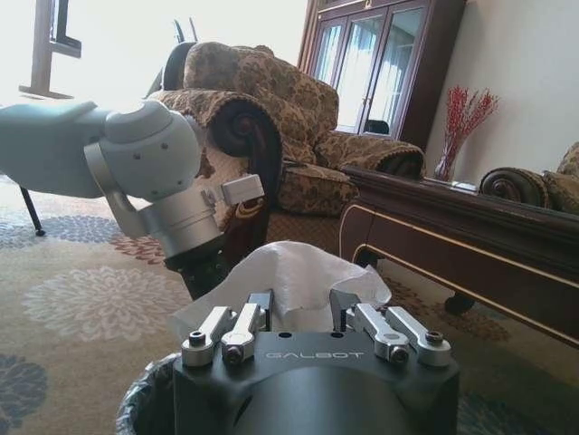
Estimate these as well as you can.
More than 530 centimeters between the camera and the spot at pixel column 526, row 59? No
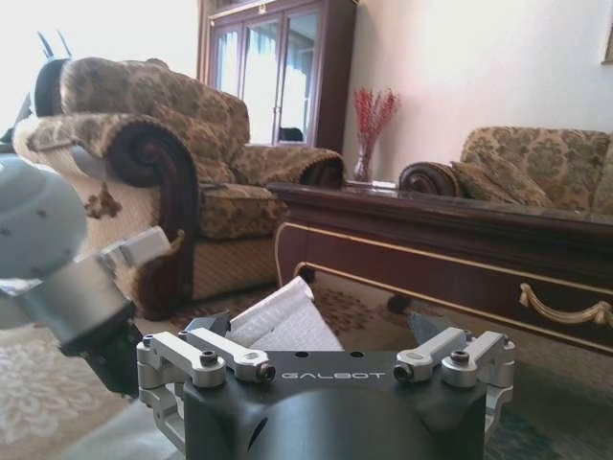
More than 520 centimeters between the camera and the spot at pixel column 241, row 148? No
